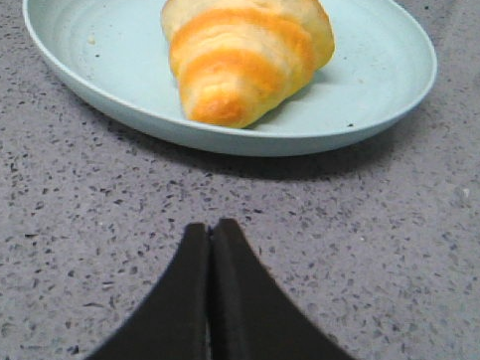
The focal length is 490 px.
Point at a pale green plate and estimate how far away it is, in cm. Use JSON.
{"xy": [93, 17], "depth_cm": 26.6}
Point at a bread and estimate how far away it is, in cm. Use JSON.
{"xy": [242, 37], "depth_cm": 20.8}
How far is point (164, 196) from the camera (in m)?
0.181
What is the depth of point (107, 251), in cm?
15.8
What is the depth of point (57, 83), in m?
0.225
